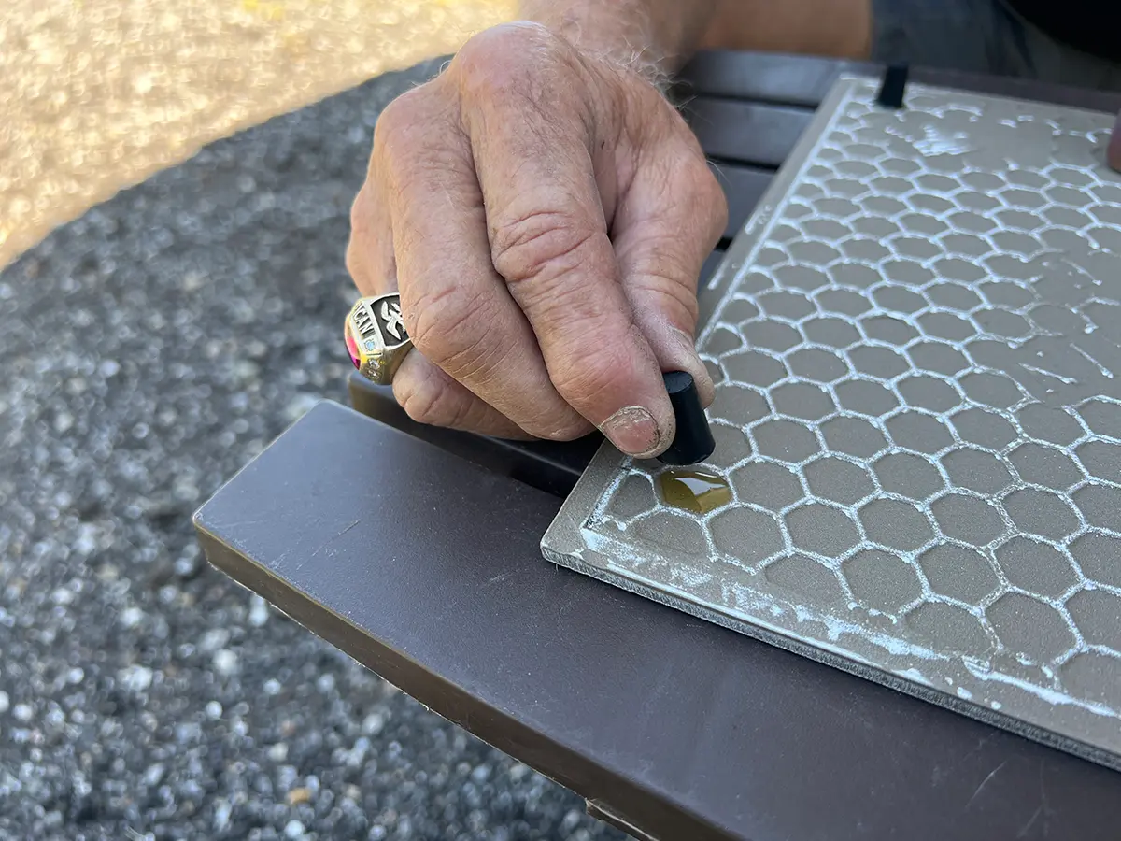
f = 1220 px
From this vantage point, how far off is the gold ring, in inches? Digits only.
9.9

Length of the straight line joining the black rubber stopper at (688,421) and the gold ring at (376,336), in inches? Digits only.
2.7

